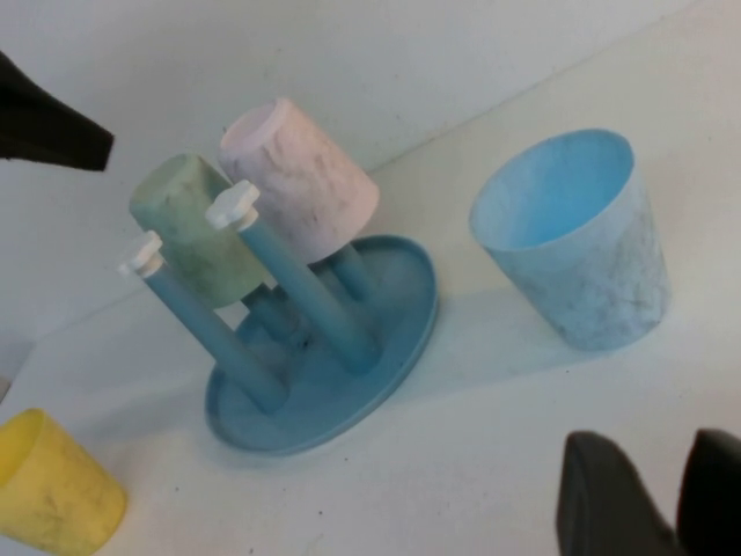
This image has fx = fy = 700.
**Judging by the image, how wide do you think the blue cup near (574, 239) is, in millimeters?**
I'd estimate 71 mm.

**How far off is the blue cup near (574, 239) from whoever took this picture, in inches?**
It's 11.9 in away.

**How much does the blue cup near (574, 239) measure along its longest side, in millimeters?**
Maybe 109 mm.

